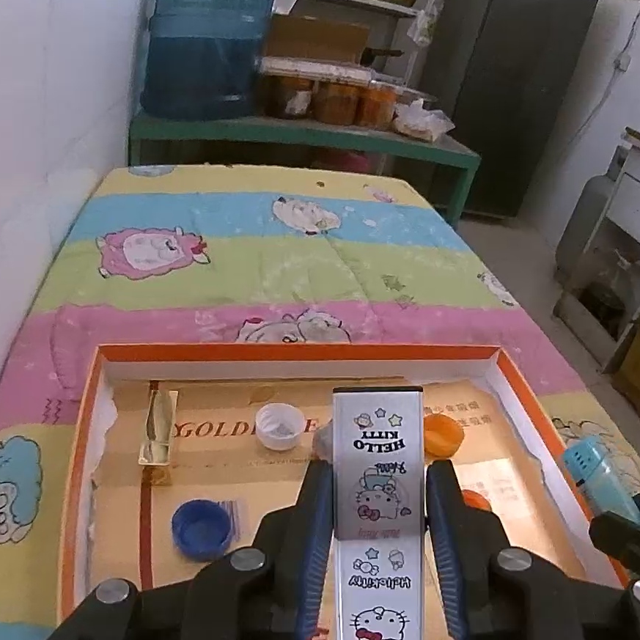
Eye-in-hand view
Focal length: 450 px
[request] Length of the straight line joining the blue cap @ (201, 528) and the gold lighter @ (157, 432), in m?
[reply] 0.078 m
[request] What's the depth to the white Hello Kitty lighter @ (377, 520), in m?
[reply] 0.116 m
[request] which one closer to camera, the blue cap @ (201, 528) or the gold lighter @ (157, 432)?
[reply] the blue cap
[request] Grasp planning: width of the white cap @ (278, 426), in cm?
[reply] 3.1 cm
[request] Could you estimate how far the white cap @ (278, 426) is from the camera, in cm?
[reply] 26.4 cm
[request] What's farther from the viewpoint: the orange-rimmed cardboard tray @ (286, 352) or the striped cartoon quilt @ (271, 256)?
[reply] the striped cartoon quilt
